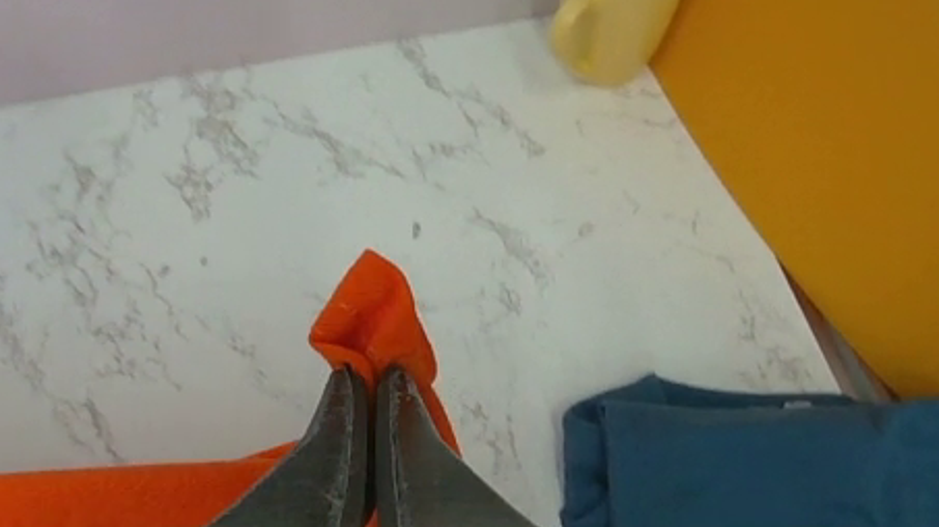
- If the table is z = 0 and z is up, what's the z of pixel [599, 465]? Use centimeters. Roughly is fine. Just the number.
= 2
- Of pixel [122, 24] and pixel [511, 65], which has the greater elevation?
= pixel [122, 24]
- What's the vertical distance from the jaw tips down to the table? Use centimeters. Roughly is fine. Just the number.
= 31
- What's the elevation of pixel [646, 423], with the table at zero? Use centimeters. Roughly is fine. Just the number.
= 4
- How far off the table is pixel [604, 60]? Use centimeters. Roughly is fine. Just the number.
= 3
